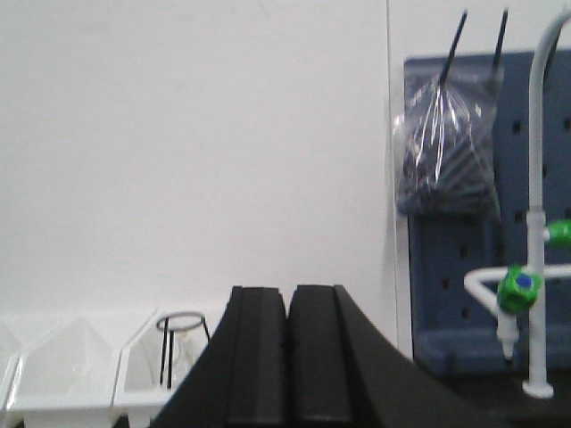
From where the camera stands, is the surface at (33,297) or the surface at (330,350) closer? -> The surface at (330,350).
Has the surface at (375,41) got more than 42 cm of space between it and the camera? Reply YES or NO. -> YES.
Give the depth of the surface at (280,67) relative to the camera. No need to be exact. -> 83 cm.
